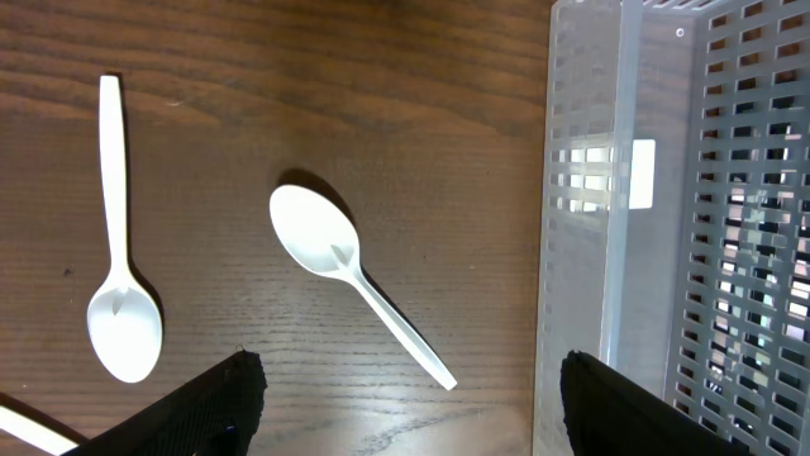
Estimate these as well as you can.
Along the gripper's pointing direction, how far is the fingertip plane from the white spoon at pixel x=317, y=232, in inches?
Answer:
About 5.5 inches
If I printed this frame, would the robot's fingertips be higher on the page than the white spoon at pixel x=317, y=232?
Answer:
No
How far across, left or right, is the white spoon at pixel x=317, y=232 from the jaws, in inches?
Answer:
2.0 inches left
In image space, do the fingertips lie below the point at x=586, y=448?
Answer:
No
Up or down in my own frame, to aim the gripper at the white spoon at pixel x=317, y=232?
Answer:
Down
